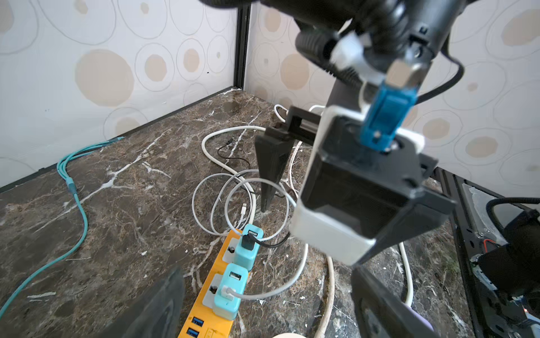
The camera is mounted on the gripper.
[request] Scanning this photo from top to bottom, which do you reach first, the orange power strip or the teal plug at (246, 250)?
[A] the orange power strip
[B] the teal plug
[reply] [B] the teal plug
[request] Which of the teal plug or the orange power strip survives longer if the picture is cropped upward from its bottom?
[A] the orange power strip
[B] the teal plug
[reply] [B] the teal plug
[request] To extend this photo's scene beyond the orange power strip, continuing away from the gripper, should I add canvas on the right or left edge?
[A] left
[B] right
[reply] [A] left
